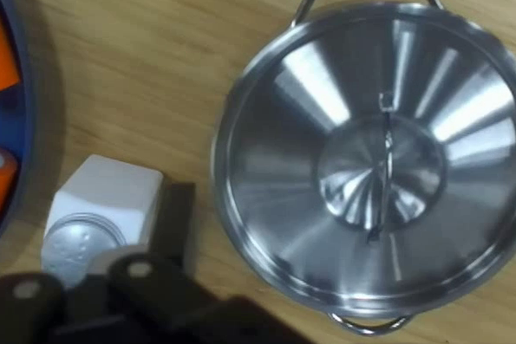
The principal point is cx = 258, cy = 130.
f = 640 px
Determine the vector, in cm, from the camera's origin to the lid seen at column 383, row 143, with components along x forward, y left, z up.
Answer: (22.1, -4.5, -0.4)
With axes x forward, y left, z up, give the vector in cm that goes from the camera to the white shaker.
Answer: (24.3, 5.7, -2.6)
